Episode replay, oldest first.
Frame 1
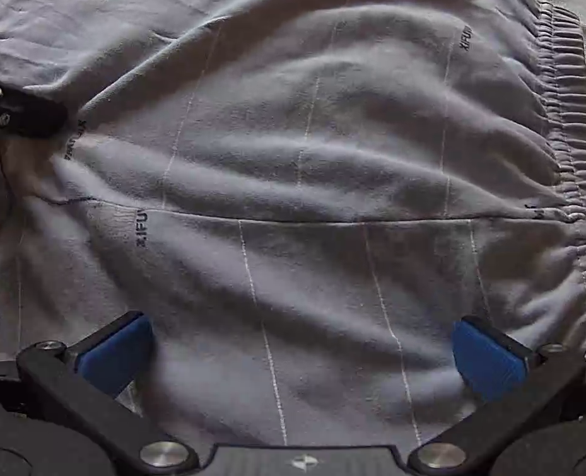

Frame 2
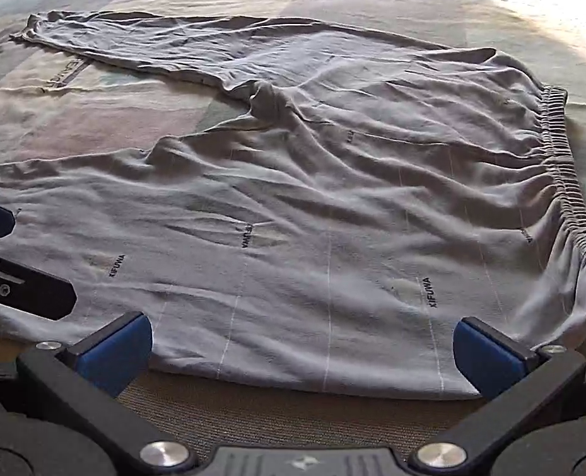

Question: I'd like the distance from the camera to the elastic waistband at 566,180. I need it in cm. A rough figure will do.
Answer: 29

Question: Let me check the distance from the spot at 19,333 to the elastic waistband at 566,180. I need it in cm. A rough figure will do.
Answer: 37

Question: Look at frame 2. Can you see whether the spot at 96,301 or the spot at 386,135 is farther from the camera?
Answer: spot at 386,135

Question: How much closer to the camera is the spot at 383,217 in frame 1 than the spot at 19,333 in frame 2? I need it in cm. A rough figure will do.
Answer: 9

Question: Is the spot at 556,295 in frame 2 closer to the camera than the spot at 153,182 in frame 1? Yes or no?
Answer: no

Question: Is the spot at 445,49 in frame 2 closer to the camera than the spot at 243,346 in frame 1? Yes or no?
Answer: no

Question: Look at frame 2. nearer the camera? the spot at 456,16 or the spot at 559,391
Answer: spot at 559,391

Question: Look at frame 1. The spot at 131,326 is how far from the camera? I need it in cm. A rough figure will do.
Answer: 12

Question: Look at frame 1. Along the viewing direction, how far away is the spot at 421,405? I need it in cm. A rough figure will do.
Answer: 14

